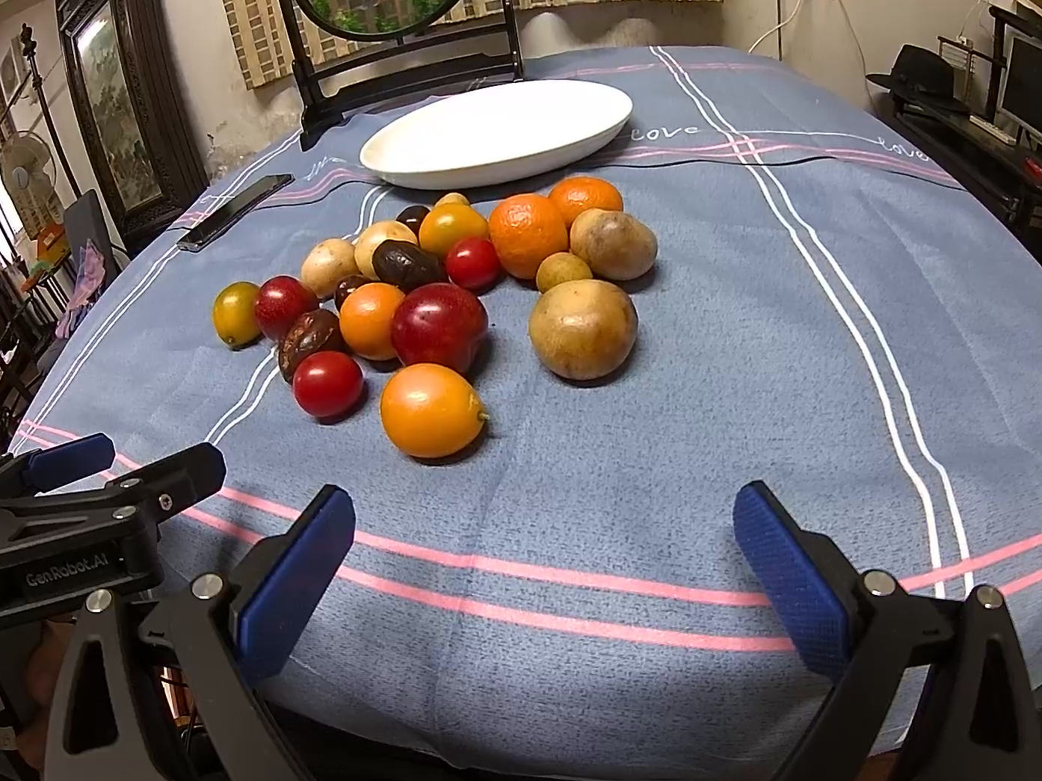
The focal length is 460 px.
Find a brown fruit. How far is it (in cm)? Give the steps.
Pixel: (581, 325)
Edges: (528, 330), (637, 330)
Size in pixels = 637 − 528 = 109 px
Real size ≈ 4.4 cm
Distance from the camera = focal length × real size ÷ size in pixels = 460 × 4.4 ÷ 109 = 18.6 cm
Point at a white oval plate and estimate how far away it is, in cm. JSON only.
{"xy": [503, 133], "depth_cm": 42.2}
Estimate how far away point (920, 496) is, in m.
0.12
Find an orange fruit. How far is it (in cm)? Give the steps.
Pixel: (528, 231)
Edges: (496, 250), (562, 217)
Size in pixels = √((562 − 496)² + (250 − 217)²) = 74 px
Real size ≈ 3.7 cm
Distance from the camera = focal length × real size ÷ size in pixels = 460 × 3.7 ÷ 74 = 23.0 cm
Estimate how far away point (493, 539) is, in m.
0.14
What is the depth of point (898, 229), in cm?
23.4
